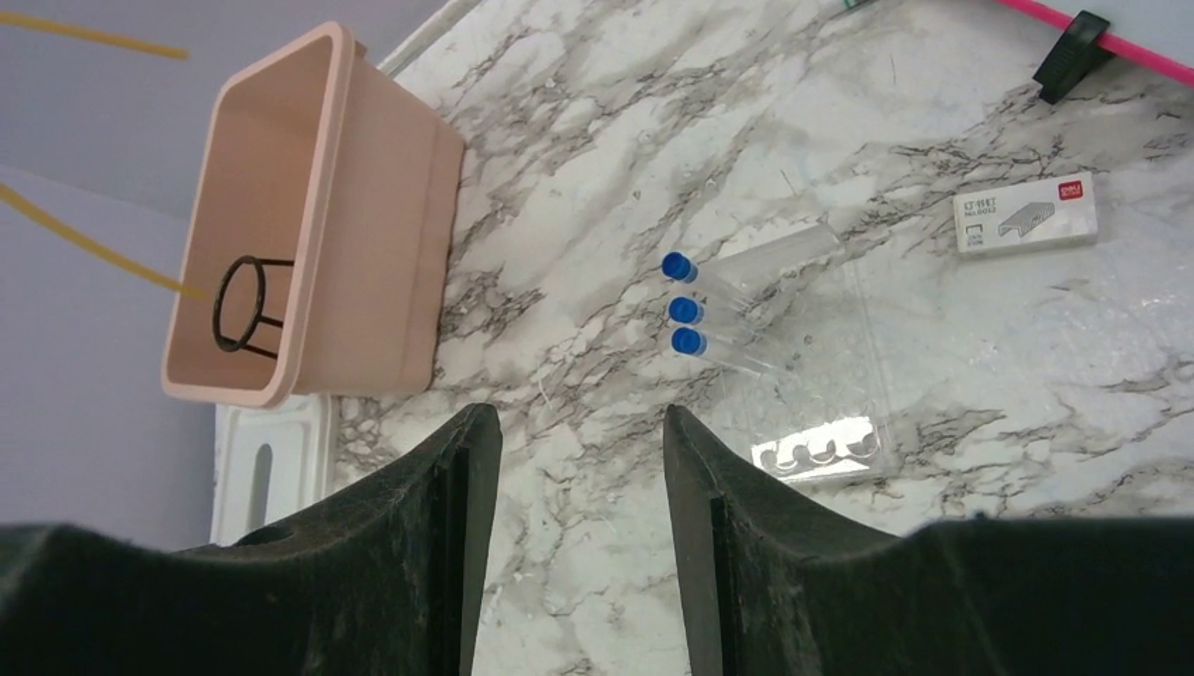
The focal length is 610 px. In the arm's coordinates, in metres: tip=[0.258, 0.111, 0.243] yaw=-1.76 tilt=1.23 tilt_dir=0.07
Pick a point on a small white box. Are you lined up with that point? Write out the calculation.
Small white box: pixel (1025, 217)
Spot straight below the gripper: (844, 466)
Error right in the image ≈ 0.101 m
Error up in the image ≈ 0.109 m
Image right, in the arm's axes = (cos(yaw), sin(yaw)) = (cos(-1.76), sin(-1.76)) = (-0.188, -0.982)
Image up, in the arm's axes = (-sin(yaw), cos(yaw)) = (0.982, -0.188)
Move = error right × image right + error up × image up = 0.101 × (-0.188, -0.982) + 0.109 × (0.982, -0.188) = (0.088, -0.120) m
Goal = tip + move = (0.258, 0.111) + (0.088, -0.120) = (0.346, -0.009) m
Distance to move = √(0.088² + (-0.120)²) = 0.149 m
Lined up (within 0.02 m)? 0.149 ≥ 0.02, so no
